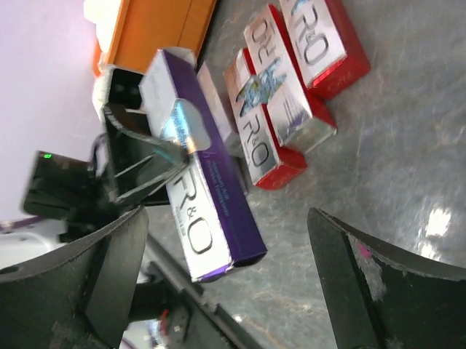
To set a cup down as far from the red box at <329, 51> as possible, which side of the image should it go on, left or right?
left

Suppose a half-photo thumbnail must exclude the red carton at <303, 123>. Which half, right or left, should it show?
left

